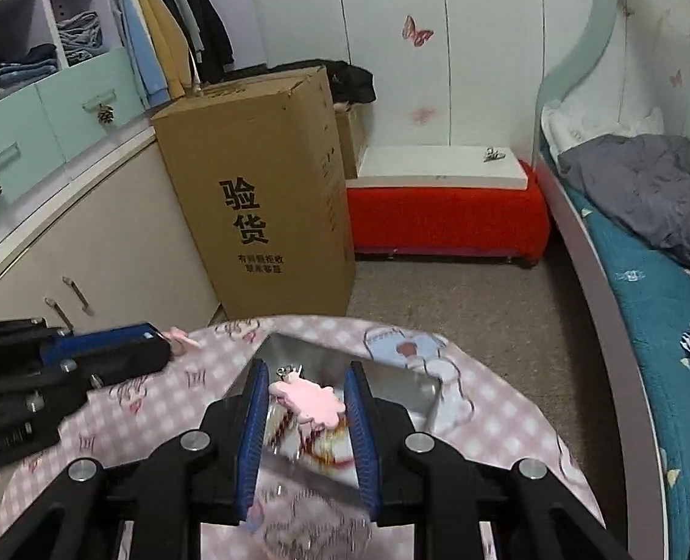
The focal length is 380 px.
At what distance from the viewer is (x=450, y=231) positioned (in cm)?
137.8

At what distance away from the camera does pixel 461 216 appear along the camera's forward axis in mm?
1323

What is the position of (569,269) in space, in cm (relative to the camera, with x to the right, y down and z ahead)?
(96.0, -4.1, 140.4)

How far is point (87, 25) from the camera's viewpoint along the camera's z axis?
73.4cm

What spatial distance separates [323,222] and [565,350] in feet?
3.01

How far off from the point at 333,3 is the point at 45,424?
5.134ft

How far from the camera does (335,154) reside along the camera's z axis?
114.5cm

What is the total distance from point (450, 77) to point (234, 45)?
0.87 meters

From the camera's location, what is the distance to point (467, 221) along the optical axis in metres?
1.33

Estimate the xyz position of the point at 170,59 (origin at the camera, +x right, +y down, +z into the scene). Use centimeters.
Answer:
(-53.0, -70.1, 94.3)

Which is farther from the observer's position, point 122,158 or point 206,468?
point 122,158

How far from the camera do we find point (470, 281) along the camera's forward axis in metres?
1.43

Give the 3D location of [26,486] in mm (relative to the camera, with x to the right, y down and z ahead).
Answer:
(-330, 225, 245)

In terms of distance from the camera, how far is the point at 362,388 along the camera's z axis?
105mm

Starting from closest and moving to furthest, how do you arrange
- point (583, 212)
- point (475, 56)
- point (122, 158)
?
1. point (122, 158)
2. point (583, 212)
3. point (475, 56)

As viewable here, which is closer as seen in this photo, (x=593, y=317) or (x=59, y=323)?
(x=59, y=323)

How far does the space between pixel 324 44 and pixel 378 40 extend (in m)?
0.22

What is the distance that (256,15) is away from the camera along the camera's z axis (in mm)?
1200

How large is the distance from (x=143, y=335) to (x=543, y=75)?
162.8 cm

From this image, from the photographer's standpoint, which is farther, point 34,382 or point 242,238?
point 242,238

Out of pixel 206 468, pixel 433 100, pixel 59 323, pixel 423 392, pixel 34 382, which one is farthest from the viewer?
pixel 433 100

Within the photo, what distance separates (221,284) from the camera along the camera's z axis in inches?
50.09

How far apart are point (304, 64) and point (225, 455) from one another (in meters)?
1.46
